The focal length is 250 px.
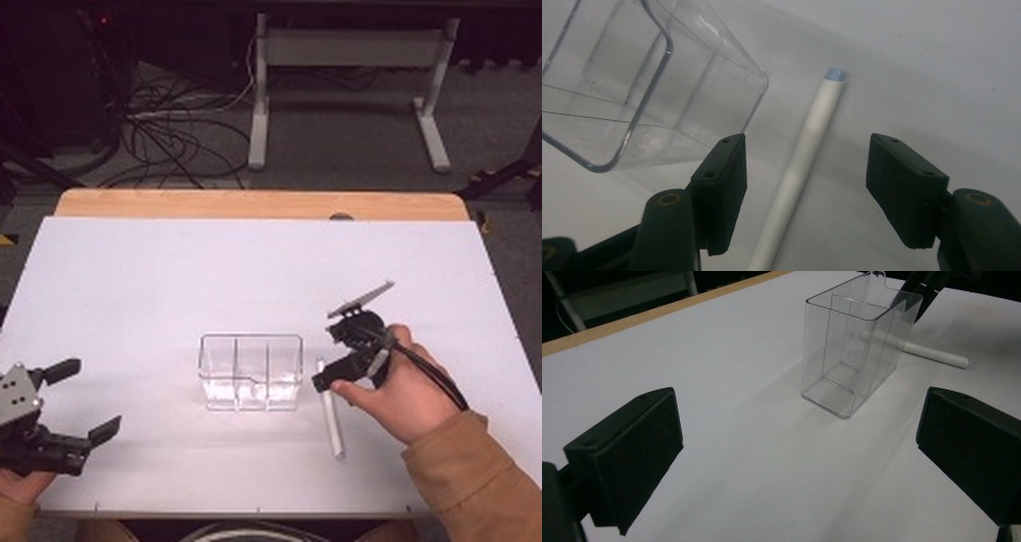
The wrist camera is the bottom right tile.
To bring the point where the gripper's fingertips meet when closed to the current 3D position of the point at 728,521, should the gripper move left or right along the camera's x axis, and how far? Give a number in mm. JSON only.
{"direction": "left", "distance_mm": 47}

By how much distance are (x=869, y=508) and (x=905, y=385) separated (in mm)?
164

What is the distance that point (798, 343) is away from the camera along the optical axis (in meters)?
0.359

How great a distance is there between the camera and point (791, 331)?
38.7 cm

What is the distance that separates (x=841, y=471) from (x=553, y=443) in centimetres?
26.4

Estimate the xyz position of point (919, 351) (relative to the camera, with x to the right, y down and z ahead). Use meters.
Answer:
(0.183, -0.073, 0.322)

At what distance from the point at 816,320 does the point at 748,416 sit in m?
0.113

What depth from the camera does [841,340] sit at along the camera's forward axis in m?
0.198

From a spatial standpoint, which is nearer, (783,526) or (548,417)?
(783,526)

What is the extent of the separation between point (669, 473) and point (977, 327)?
477mm

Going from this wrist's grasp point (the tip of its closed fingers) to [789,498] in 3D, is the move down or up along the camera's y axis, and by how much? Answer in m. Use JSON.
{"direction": "down", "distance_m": 0.067}

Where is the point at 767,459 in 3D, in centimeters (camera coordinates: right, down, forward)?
(-1.2, 4.5, 21.1)

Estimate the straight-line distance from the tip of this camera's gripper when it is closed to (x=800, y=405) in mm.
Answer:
148

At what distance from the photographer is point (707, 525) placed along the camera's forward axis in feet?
0.559

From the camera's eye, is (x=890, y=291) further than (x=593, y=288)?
No

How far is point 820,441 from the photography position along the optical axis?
22.5 centimetres

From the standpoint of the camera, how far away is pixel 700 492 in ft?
0.621

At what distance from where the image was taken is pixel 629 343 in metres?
0.363

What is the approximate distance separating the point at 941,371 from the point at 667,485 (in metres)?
0.324

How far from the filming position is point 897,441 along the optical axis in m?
0.223

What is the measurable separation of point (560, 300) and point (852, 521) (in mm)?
1800

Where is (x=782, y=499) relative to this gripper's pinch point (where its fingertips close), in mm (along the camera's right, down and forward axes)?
(-10, 68, 72)

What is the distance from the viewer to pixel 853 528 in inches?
6.56

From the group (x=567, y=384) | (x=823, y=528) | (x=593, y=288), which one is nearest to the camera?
(x=823, y=528)

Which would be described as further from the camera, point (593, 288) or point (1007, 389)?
point (593, 288)

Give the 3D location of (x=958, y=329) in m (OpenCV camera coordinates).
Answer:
(0.279, -0.123, 0.384)

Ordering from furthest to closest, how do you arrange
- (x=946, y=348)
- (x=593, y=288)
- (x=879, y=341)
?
1. (x=593, y=288)
2. (x=946, y=348)
3. (x=879, y=341)
